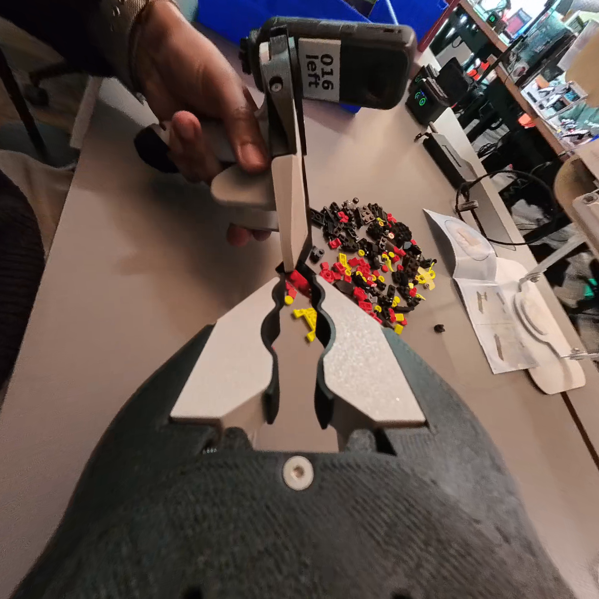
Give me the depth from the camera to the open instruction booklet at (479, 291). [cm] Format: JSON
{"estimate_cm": 37.0}
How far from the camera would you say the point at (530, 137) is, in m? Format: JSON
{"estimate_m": 1.513}
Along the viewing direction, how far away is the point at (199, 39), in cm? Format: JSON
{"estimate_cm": 16.5}
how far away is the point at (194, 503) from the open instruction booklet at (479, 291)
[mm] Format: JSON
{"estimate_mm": 434}
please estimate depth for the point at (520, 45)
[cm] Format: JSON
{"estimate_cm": 157.4}
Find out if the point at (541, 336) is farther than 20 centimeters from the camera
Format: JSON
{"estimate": true}
